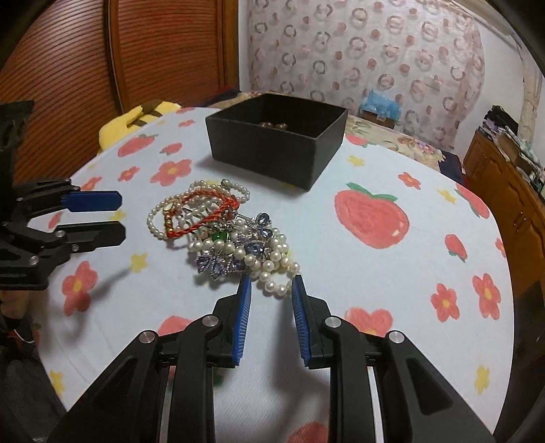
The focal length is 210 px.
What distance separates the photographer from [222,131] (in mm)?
201

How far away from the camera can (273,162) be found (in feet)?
0.651

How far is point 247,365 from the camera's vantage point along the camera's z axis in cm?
10.4

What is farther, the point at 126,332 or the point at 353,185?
the point at 353,185

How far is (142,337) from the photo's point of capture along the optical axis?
62mm

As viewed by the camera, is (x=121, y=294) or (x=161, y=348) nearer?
(x=161, y=348)

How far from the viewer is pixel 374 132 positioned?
0.999m

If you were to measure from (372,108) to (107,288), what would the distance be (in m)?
2.045

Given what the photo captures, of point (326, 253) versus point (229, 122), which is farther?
point (229, 122)

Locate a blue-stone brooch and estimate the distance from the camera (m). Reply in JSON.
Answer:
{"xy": [255, 248], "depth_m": 0.137}

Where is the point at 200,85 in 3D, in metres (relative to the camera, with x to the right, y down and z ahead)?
(-0.415, -0.839, 0.954)

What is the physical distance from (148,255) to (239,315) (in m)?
0.113

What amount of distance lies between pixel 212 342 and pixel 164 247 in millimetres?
114

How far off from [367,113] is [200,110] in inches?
64.44

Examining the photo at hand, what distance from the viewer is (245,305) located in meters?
0.099

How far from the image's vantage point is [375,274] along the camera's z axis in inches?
5.61

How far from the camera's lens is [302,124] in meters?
0.270

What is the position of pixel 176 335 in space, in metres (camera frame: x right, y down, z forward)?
(-0.040, 0.044, 0.073)
